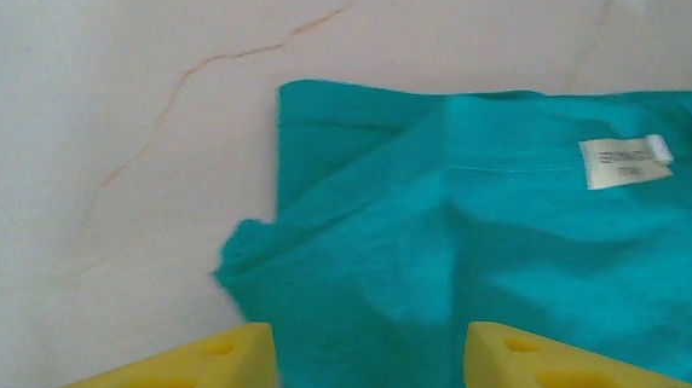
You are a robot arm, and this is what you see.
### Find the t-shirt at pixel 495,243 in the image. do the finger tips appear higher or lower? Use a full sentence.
In the image, the finger tips appear lower than the t-shirt at pixel 495,243.

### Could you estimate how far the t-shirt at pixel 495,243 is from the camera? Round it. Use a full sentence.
The t-shirt at pixel 495,243 has a depth from the camera of 15 centimeters.

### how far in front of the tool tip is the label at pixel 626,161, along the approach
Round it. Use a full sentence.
Counting only the direction the gripper points, the label at pixel 626,161 is ahead of the jaw tips by 8 centimeters.

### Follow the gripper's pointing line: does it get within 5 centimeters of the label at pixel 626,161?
no

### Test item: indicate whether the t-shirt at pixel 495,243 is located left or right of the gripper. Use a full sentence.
In the photo, the t-shirt at pixel 495,243 is found to the right of the gripper.

